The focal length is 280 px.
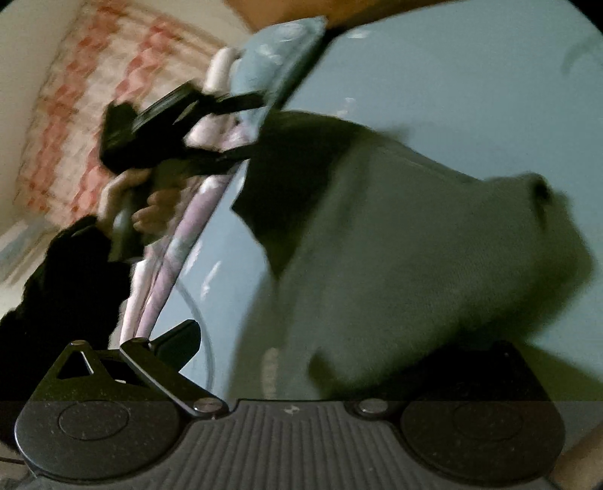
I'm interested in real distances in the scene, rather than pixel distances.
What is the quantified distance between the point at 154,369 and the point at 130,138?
0.255 meters

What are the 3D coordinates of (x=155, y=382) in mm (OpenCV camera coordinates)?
(-38, 34, 65)

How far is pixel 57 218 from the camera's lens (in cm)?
221.2

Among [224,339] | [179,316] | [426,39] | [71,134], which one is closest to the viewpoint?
[426,39]

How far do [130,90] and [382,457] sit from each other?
8.972 feet

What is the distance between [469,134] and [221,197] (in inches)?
37.15

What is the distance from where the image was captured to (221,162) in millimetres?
311

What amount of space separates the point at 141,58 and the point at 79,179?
1.292 metres

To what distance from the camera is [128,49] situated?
1592 millimetres

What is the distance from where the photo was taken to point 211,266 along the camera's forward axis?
728 mm

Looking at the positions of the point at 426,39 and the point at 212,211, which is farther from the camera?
the point at 212,211

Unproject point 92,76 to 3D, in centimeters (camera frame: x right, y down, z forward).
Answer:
(-178.6, -163.3, 162.1)

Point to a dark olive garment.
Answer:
[414,245]

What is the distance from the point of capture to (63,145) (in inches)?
73.14

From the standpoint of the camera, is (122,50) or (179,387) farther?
(122,50)

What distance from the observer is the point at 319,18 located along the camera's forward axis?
1.981ft

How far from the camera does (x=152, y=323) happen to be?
4.307 ft

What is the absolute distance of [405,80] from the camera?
0.955 ft
